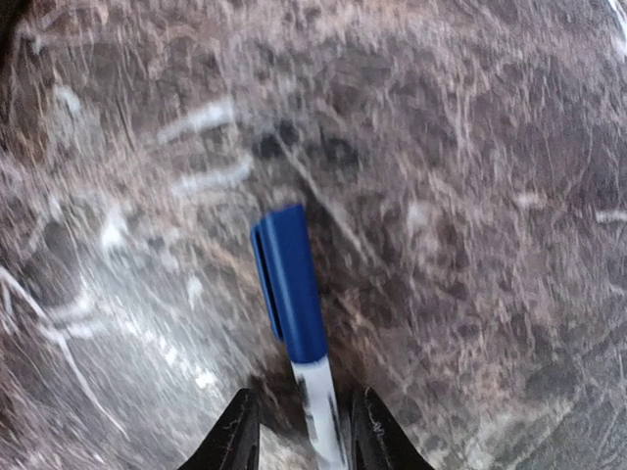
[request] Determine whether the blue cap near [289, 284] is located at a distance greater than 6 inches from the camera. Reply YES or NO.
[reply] NO.
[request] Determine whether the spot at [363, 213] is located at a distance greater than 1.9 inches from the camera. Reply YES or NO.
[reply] YES.
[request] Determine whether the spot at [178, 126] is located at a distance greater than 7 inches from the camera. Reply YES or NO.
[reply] NO.
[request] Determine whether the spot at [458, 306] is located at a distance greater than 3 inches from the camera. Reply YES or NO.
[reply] YES.
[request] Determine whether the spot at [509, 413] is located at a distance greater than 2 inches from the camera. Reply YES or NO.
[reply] YES.
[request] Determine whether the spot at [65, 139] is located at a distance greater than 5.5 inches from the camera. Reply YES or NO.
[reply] NO.
